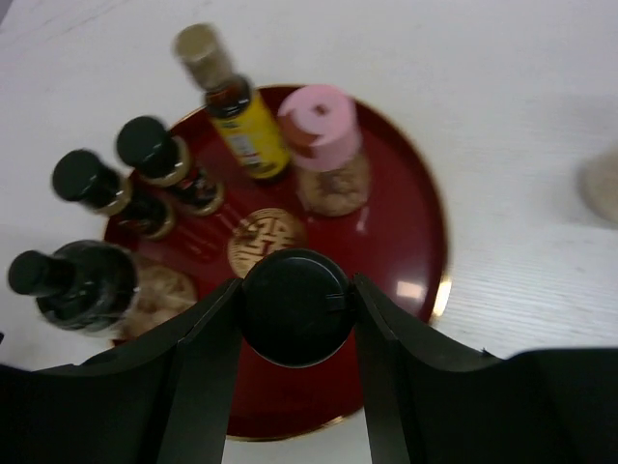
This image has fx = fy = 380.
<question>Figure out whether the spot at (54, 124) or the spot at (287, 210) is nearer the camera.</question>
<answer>spot at (287, 210)</answer>
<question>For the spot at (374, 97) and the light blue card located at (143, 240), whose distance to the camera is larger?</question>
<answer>light blue card not visible</answer>
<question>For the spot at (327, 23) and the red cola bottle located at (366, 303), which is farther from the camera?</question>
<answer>red cola bottle not visible</answer>
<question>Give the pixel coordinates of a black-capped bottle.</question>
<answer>(292, 313)</answer>
